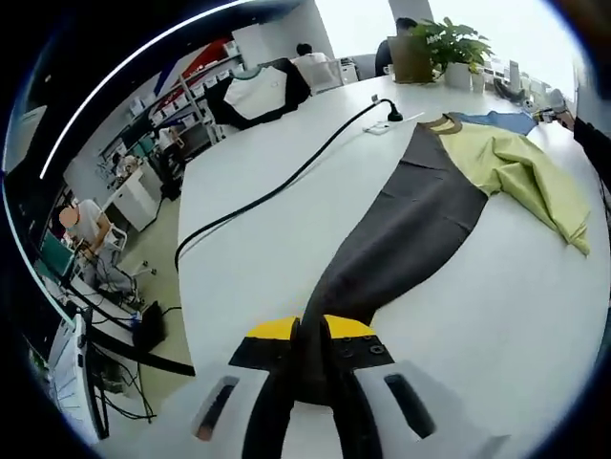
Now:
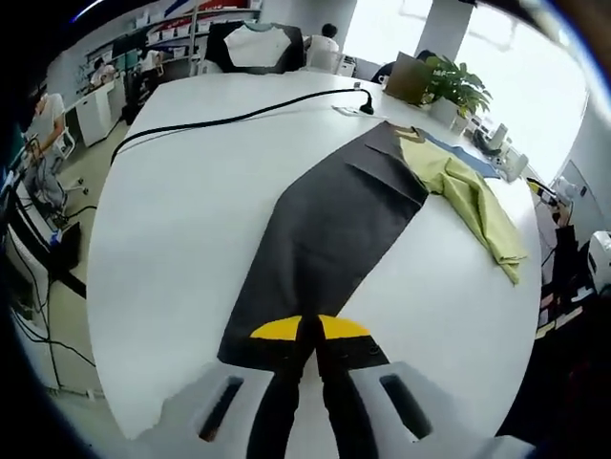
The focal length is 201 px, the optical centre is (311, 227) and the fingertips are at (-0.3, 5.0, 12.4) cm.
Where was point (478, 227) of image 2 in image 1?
[544, 211]
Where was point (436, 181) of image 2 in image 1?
[493, 179]
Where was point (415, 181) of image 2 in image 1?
[475, 190]
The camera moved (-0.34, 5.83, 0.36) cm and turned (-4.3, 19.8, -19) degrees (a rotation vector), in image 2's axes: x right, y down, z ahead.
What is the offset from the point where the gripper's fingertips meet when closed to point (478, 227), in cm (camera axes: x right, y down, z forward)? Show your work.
In image 1: (544, 211)
Lens distortion: too large to triangulate
Estimated depth ~ 21.8 cm
Right of the camera ~ 24.3 cm
Down from the camera ~ 0.0 cm
From the fingertips = (right, down, depth) - fingertips = (24.3, 0.0, 21.8) - (-0.3, 5.0, 12.4) = (24.6, -5.0, 9.4) cm
Between the fingers? no
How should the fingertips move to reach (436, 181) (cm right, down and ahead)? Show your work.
In image 1: (493, 179)
Lens distortion: too large to triangulate
Estimated depth ~ 25.3 cm
Right of the camera ~ 18.6 cm
Down from the camera ~ -6.9 cm
From the fingertips = (right, down, depth) - fingertips = (18.6, -6.9, 25.3) - (-0.3, 5.0, 12.4) = (18.9, -11.9, 12.9) cm
Between the fingers? no
